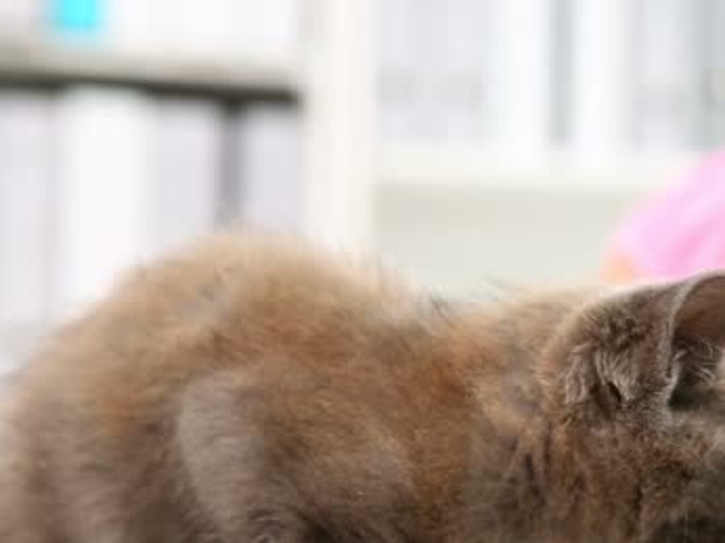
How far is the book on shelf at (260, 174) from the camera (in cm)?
149.3
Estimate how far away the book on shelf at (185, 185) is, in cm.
147.6
